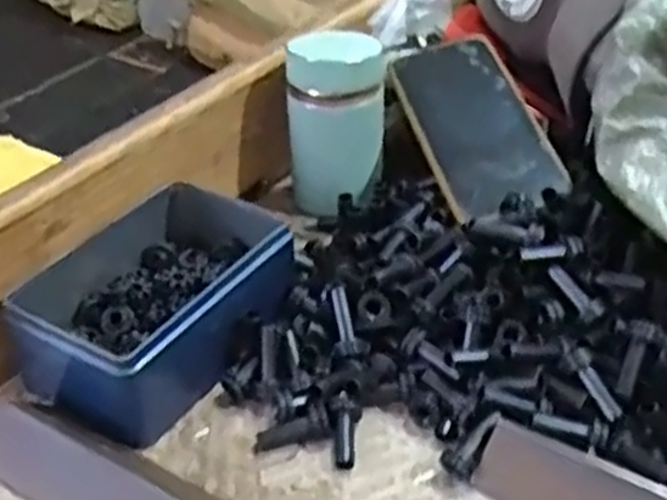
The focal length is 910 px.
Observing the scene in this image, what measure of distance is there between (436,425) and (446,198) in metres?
0.170

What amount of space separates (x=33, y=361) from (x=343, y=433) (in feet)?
0.615

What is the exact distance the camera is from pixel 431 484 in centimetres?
44.8

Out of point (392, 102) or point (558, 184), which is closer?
point (558, 184)

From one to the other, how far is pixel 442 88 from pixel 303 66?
10.4 centimetres

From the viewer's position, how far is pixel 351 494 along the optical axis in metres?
0.448

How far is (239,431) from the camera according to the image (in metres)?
0.484

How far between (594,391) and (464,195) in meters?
0.182

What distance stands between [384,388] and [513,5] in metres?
0.343

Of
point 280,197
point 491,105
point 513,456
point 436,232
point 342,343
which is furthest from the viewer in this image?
point 280,197

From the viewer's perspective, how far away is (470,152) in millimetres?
601

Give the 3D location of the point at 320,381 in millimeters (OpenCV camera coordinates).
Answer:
(-7, 69, 478)

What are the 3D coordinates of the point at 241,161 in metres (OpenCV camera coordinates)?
(-0.065, -0.063, 0.642)

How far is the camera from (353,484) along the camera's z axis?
1.481 ft

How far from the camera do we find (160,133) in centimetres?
56.1

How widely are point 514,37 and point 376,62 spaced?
157 mm

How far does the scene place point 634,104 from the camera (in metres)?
0.505

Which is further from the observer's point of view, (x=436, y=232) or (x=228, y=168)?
(x=228, y=168)

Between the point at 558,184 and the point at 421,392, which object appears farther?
the point at 558,184

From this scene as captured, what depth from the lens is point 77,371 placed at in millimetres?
492

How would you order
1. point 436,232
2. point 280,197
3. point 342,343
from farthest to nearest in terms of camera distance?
point 280,197, point 436,232, point 342,343

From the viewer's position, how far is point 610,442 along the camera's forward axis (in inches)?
17.48

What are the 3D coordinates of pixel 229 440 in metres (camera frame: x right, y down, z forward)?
(-0.055, 0.100, 0.478)
